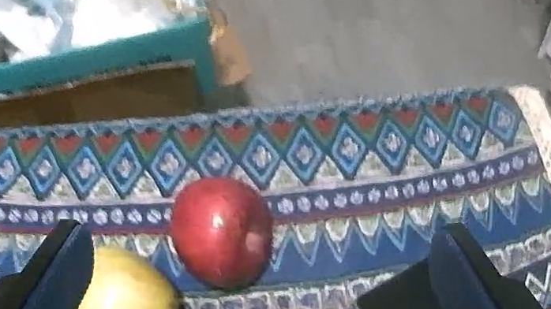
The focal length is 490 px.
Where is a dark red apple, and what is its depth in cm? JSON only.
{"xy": [222, 222], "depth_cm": 29.1}
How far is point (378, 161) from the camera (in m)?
0.383
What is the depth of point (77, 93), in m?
0.554
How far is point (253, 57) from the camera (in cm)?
106.0
